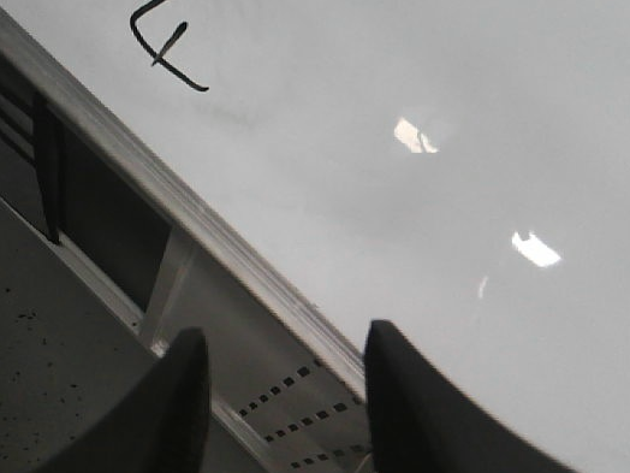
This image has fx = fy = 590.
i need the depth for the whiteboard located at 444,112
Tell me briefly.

It's 0.276 meters away.

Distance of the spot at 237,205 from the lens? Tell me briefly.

Close to 0.313 meters.

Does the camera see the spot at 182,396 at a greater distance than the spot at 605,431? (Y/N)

N.

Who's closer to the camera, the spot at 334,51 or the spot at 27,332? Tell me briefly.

The spot at 334,51, I think.

